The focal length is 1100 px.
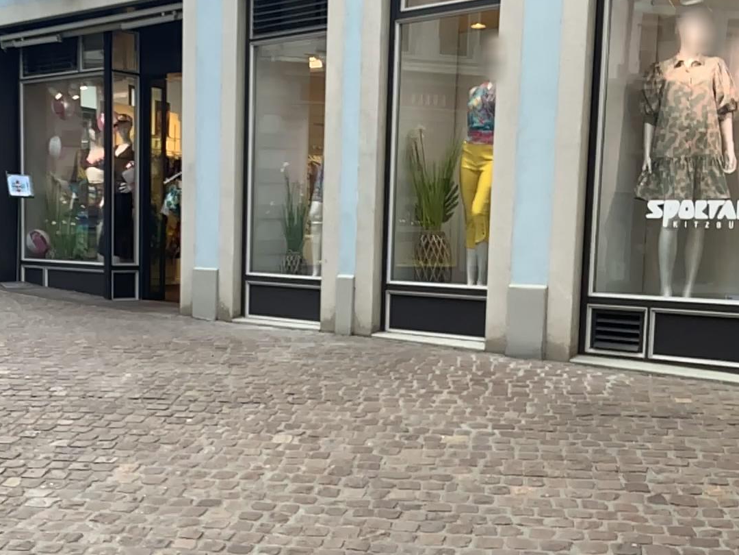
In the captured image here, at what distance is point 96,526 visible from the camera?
3939mm

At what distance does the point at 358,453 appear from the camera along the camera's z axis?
15.7ft

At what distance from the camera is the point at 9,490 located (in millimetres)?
4321

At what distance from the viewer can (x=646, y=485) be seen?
4361 millimetres

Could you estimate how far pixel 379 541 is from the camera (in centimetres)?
380

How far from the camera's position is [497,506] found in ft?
13.6

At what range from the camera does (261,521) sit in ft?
13.1
